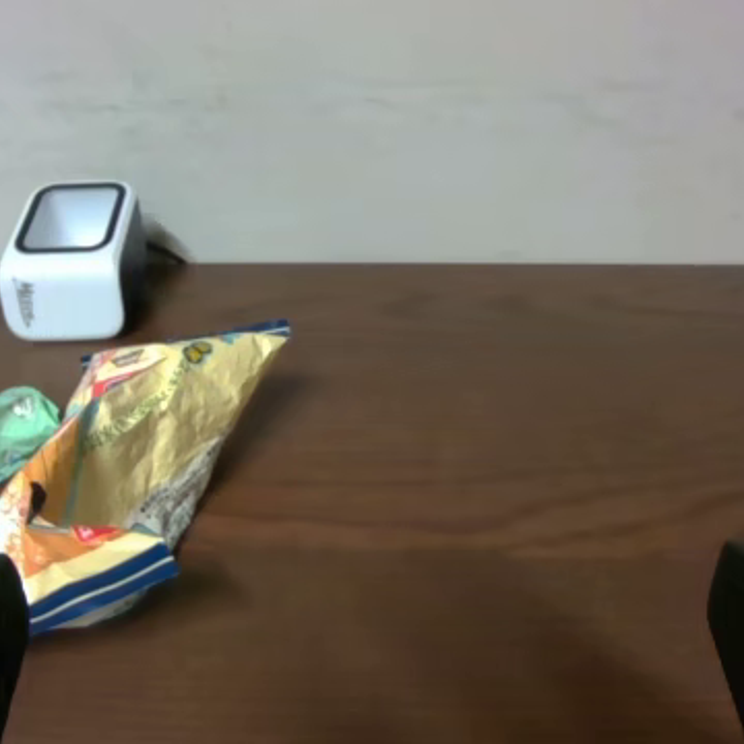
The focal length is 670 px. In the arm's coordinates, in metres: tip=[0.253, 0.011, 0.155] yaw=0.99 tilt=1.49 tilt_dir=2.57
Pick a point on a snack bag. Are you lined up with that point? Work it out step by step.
Snack bag: pixel (147, 466)
Spot straight below the gripper: below the picture
Gap right in the picture ≈ -0.105 m
Gap up in the picture ≈ 0.187 m
Picture right, in the arm's axes = (cos(yaw), sin(yaw)) = (cos(0.99), sin(0.99)) = (0.549, 0.836)
Picture up, in the arm's axes = (-sin(yaw), cos(yaw)) = (-0.836, 0.549)
Move = gap right · picture right + gap up · picture up = -0.105 · (0.549, 0.836) + 0.187 · (-0.836, 0.549) = (-0.214, 0.015) m
Target = tip + move = (0.253, 0.011) + (-0.214, 0.015) = (0.039, 0.026) m
Length of the move = √((-0.214)² + 0.015²) = 0.215 m
Lined up (within 0.02 m)? 0.215 ≥ 0.02, so no
